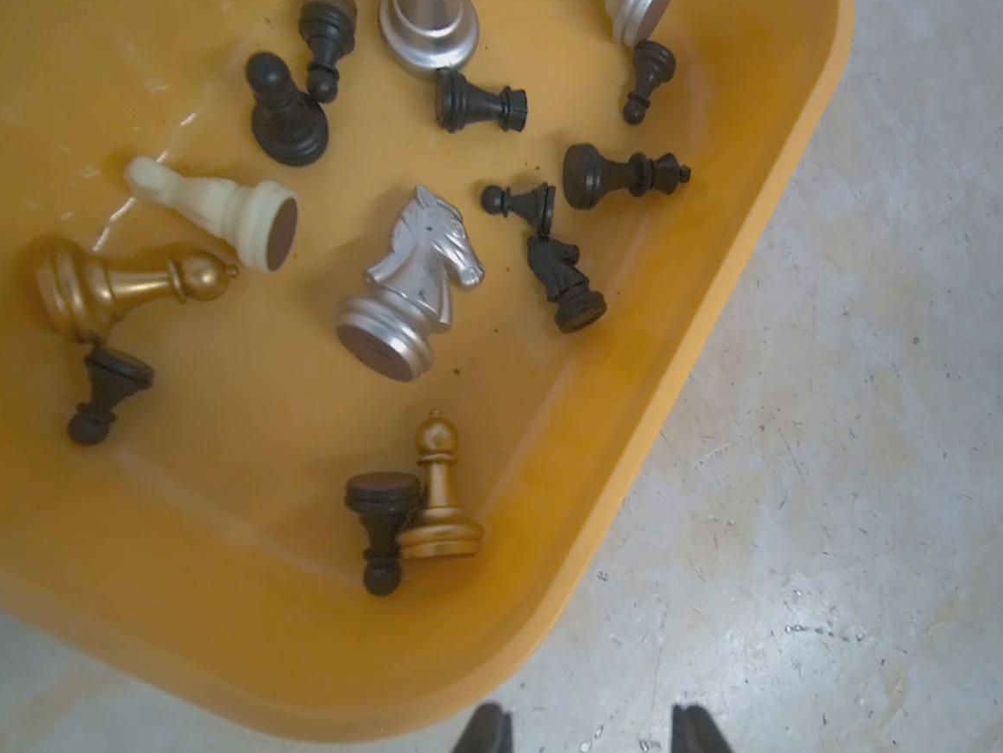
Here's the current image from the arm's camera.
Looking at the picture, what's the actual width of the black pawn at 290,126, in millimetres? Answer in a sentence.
The physical width of the black pawn at 290,126 comes out to 19 millimetres.

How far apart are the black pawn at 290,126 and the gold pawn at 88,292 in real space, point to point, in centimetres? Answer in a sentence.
The actual distance between the black pawn at 290,126 and the gold pawn at 88,292 is close to 6.7 centimetres.

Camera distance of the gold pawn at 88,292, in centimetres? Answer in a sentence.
The gold pawn at 88,292 appears at a camera distance of 14.9 centimetres.

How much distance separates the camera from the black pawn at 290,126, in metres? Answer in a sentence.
Looking through the camera, the black pawn at 290,126 is about 0.170 metres away.

